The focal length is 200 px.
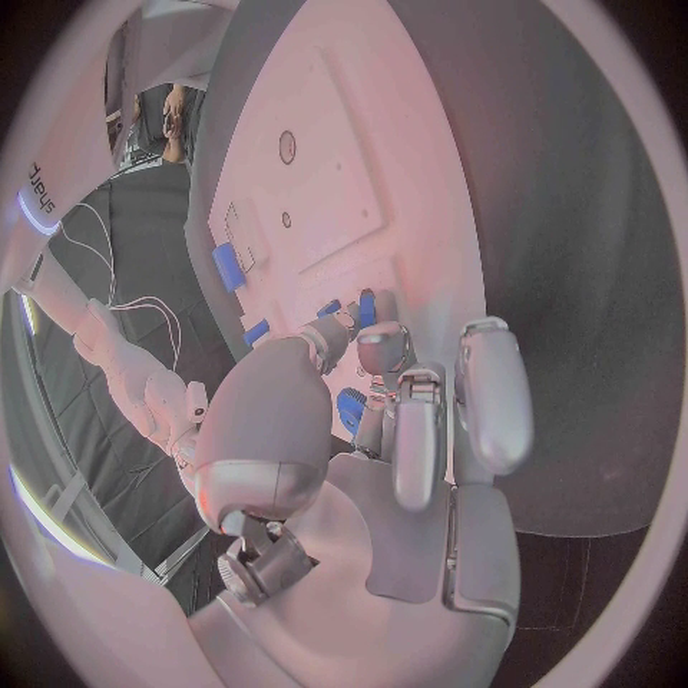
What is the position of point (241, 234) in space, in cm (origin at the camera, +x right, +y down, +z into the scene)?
(-12.8, -10.7, 20.0)

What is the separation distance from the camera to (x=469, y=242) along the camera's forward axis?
92 mm

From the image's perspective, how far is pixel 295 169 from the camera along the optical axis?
0.132 metres

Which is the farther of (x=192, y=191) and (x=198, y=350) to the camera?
(x=198, y=350)

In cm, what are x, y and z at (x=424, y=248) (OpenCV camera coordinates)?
(4.7, -4.8, 10.9)

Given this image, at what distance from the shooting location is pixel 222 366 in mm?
1046

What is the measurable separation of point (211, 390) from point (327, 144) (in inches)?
48.42

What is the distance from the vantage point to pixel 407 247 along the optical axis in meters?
0.115

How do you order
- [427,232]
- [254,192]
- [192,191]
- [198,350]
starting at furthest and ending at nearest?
[198,350] > [192,191] > [254,192] > [427,232]

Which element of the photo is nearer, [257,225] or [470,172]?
[470,172]

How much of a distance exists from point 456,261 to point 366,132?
0.085 metres

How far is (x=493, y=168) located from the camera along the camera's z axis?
69mm

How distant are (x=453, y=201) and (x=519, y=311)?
0.213ft

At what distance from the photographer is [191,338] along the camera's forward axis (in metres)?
0.886

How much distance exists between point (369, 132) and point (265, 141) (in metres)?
0.112

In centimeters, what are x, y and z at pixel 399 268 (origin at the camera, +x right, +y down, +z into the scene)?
(3.4, -4.1, 12.5)

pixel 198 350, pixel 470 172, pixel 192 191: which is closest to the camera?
pixel 470 172

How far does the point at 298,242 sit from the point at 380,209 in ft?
0.280

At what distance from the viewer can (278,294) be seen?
232 millimetres

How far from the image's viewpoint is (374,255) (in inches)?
5.18

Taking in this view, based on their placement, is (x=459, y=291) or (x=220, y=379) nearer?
(x=459, y=291)

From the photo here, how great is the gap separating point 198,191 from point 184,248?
831 mm

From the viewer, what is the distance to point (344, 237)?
133 millimetres
